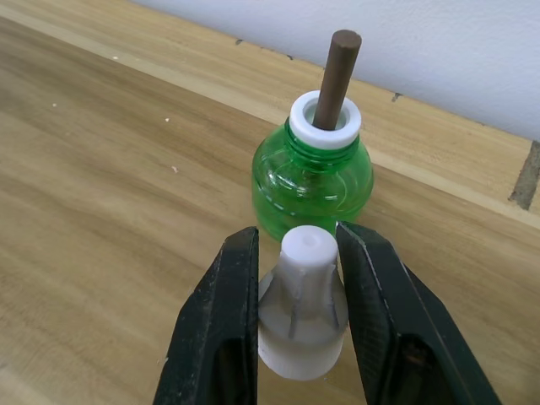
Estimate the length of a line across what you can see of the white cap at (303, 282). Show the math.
Real size ≈ 4.3 cm
Edge pixels: (303, 226), (303, 380)
Size in pixels = 380 − 226 = 154 px
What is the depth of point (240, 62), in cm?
21.8
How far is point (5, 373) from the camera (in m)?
0.115
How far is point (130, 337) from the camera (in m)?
0.123
